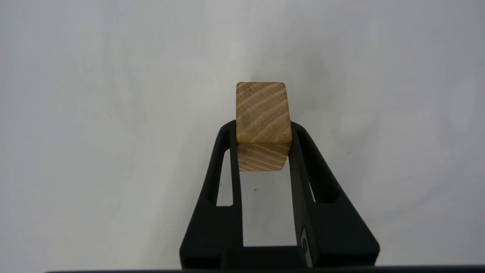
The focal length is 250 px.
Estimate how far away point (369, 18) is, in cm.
14.7
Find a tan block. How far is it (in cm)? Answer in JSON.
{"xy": [263, 123], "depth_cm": 11.7}
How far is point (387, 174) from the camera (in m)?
0.170
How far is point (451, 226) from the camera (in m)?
0.177
